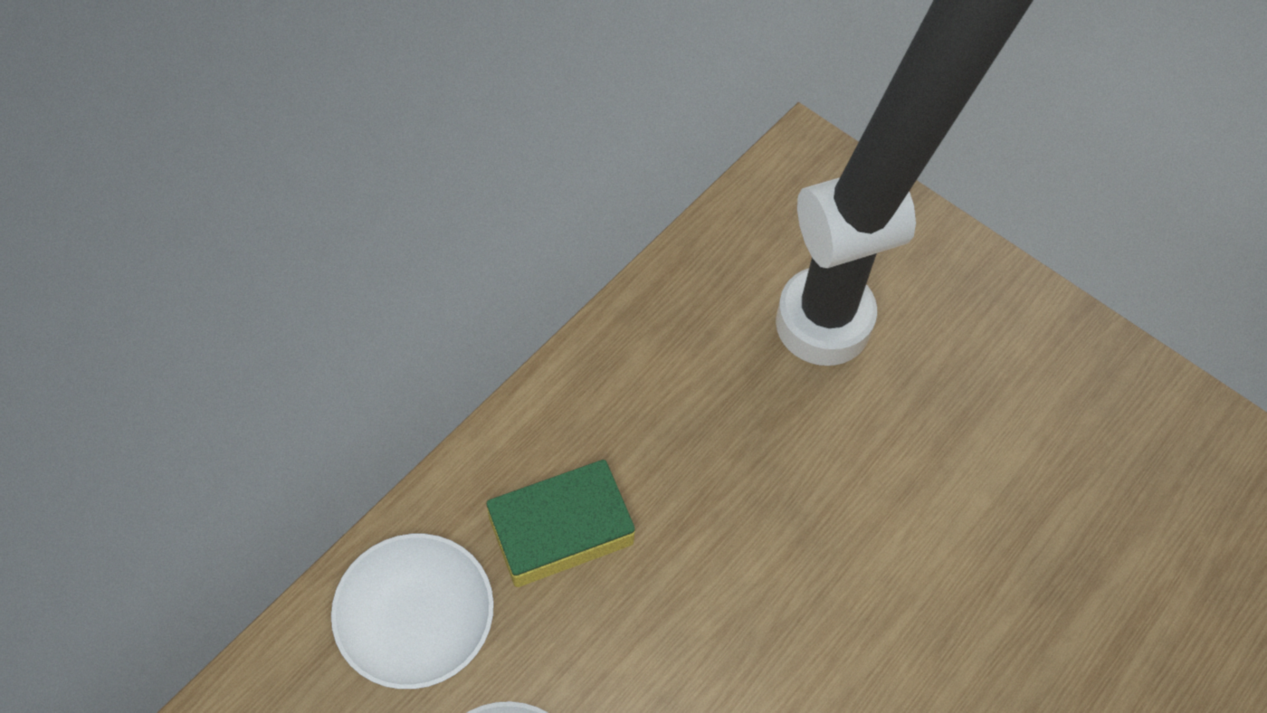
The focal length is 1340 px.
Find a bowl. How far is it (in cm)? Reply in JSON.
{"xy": [412, 611], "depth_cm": 98.4}
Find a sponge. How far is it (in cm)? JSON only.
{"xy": [560, 522], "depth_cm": 99.2}
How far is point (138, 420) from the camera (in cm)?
181.9
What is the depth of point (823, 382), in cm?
109.1
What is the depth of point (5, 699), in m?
1.632
